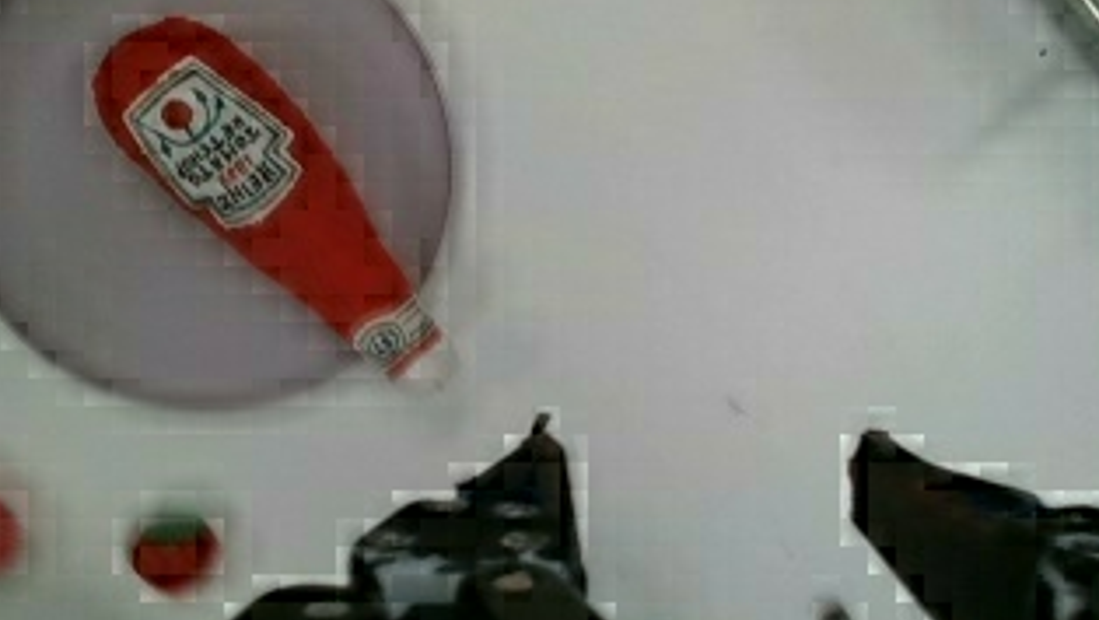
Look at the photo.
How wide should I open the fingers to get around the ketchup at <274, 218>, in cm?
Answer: 6
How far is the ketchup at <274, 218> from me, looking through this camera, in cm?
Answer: 49
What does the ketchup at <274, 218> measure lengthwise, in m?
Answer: 0.20
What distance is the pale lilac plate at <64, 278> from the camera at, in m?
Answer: 0.53
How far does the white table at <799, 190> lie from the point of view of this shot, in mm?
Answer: 533
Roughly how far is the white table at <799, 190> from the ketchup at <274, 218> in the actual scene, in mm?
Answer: 254
